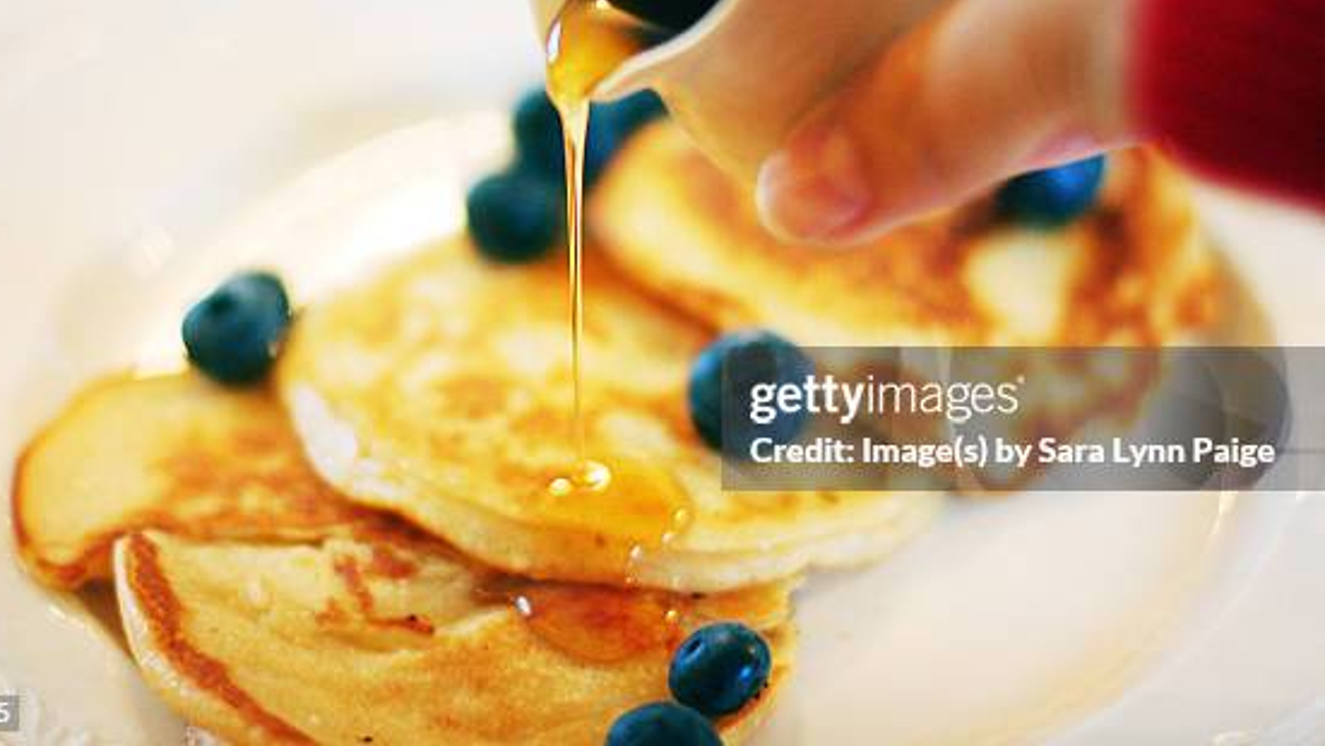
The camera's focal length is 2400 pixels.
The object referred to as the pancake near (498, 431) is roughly 8.0 centimetres long.
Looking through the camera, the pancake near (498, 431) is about 30.5 centimetres away.
